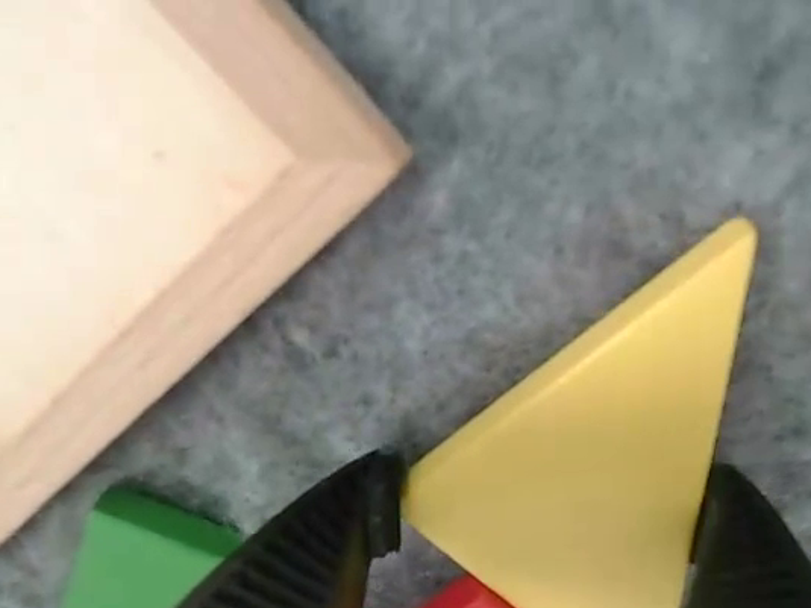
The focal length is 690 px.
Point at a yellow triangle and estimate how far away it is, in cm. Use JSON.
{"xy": [564, 493], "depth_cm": 10.9}
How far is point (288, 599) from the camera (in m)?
0.091
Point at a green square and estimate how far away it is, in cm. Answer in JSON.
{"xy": [149, 552], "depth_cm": 12.3}
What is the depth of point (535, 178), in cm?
9.5
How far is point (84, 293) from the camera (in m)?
0.106
